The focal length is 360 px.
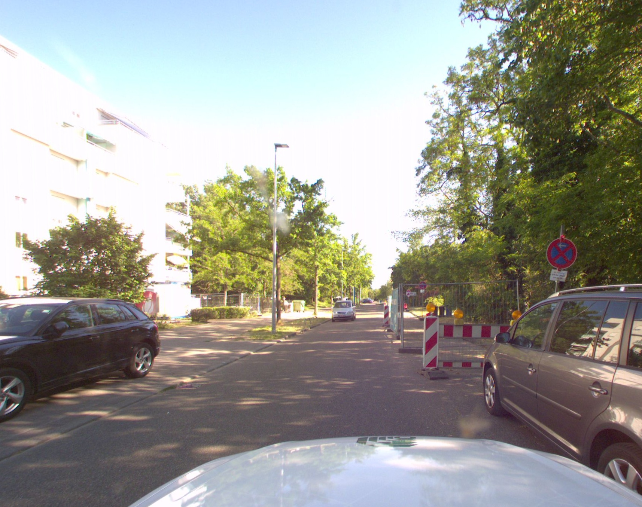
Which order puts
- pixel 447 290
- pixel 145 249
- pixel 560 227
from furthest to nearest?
pixel 447 290 → pixel 145 249 → pixel 560 227

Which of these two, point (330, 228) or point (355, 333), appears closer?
point (355, 333)

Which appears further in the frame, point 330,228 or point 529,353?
point 330,228

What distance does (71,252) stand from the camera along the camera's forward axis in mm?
16080

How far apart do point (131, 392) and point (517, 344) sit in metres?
6.36

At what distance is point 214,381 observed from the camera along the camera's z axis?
748 centimetres

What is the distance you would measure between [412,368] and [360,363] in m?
1.39

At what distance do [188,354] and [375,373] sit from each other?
5.99 m

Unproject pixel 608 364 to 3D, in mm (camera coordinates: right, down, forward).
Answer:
(1972, 740, 2146)

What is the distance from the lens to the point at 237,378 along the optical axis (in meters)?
7.50

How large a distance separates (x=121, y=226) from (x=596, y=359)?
18102 mm

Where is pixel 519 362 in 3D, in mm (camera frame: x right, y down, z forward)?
(2063, 1108, 3406)

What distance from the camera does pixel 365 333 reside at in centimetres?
1611

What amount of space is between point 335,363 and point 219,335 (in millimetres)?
8593

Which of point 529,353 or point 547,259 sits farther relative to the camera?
point 547,259

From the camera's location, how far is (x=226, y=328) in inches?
770

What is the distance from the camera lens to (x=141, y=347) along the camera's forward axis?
7867 mm

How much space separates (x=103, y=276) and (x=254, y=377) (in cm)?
1224

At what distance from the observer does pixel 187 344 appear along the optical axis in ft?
42.8

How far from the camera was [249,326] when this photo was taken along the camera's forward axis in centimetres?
2154

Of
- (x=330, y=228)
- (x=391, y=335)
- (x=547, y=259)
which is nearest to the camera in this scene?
(x=547, y=259)

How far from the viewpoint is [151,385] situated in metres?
7.15

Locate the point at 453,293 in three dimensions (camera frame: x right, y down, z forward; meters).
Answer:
(9.18, 2.69, 23.86)
